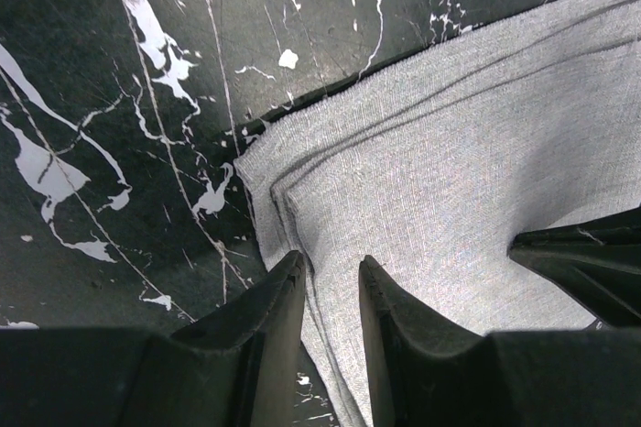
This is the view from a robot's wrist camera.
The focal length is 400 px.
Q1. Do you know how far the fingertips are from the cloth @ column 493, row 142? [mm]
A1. ~105 millimetres

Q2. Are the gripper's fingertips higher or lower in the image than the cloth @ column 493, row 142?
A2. lower

